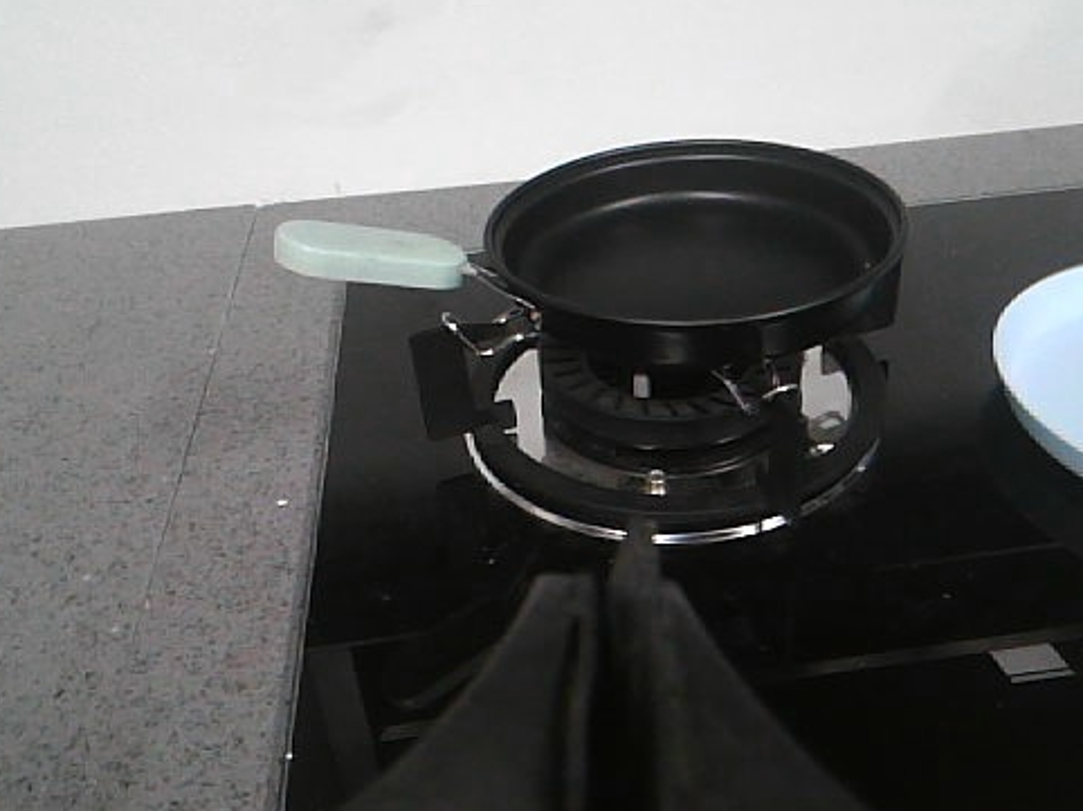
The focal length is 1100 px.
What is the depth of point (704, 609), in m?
0.382
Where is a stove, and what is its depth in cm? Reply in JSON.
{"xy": [992, 645], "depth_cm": 36.5}
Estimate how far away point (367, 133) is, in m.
0.672
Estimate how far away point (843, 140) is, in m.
0.722
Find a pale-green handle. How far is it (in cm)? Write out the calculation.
Position in the image: (313, 248)
Edge pixels: (276, 244), (465, 266)
Span in pixels = sqrt((465 - 276)**2 + (266 - 244)**2) = 190 px
True span ~ 6.3 cm
Depth = focal length * true span / span in pixels = 1100 * 6.3 / 190 = 36.5 cm
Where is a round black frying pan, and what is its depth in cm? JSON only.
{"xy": [713, 254], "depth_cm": 47.2}
